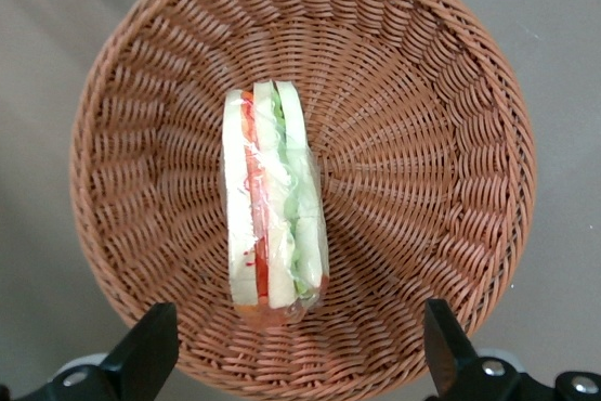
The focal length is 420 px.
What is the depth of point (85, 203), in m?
0.269
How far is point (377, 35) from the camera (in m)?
0.301
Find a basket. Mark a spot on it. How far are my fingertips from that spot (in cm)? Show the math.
Where the fingertips would meet: pixel (298, 287), depth ≈ 16.3 cm
Basket: pixel (434, 81), depth ≈ 29.5 cm
Forward = object depth − fingertip depth = 29.5 − 16.3 = 13.2 cm
Right of the fingertips ≈ 8.6 cm
Down from the fingertips ≈ -10.2 cm
Total distance = √(forward² + right² + down²) = √(13.2² + 8.6² + (-10.2)²) = 18.8 cm
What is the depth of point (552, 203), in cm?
30.9
